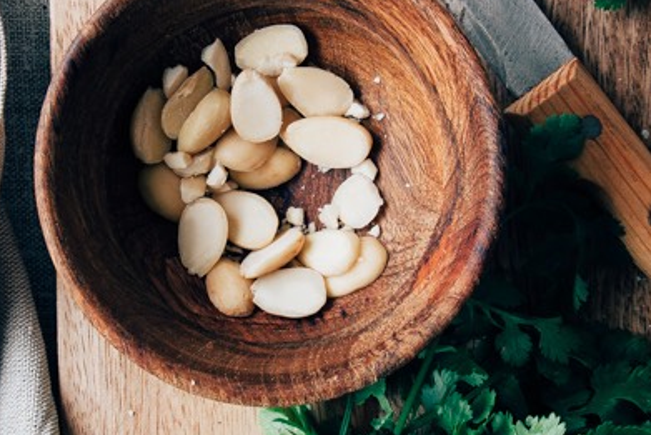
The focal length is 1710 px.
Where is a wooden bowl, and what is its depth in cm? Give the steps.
Position in the image: (408, 159)
Endpoints: (65, 289), (472, 49)
Size in the image = sqrt((472 - 65)^2 + (289 - 49)^2) = 472 px
Real size: about 13.6 cm
Depth = focal length * real size / size in the image = 1710 * 13.6 / 472 = 49.3 cm
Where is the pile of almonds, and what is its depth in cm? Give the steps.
Position in the image: (250, 159)
Endpoints: (207, 45), (317, 312)
Size in the image = sqrt((317 - 207)^2 + (312 - 45)^2) = 289 px
Real size: about 8.7 cm
Depth = focal length * real size / size in the image = 1710 * 8.7 / 289 = 51.5 cm
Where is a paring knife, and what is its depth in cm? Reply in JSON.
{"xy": [571, 89], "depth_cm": 50.4}
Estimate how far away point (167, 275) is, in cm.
51.5
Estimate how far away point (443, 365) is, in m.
0.501
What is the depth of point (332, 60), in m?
0.523
